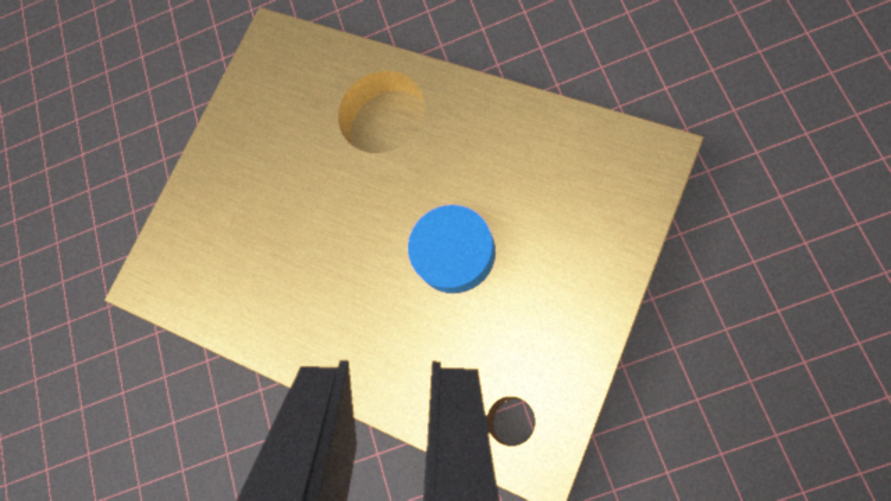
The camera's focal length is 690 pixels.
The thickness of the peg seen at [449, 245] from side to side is 3.2 cm.
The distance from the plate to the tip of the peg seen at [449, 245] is 1.1 cm.
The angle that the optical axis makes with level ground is 71 deg.
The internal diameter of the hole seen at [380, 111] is 3.8 cm.
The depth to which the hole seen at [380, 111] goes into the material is 1.7 cm.
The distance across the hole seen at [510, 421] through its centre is 1.8 cm.
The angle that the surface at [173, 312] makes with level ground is 0 deg.
